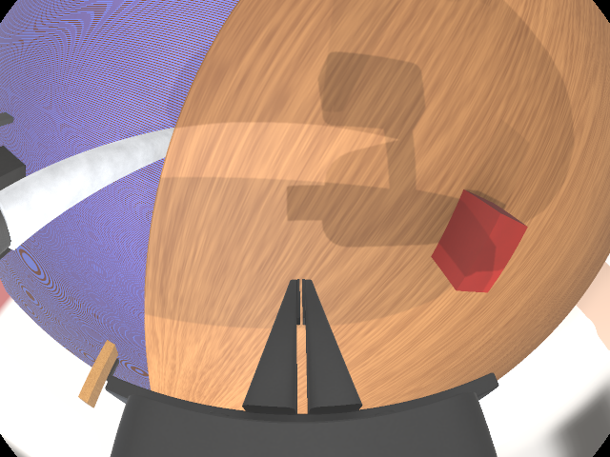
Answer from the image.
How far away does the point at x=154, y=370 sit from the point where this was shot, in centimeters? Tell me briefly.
It's roughly 26.7 centimeters from the lens.

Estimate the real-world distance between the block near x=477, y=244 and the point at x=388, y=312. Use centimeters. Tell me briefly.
Close to 10.7 centimeters.

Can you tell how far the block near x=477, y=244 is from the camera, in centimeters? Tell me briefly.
11.7 centimeters, roughly.

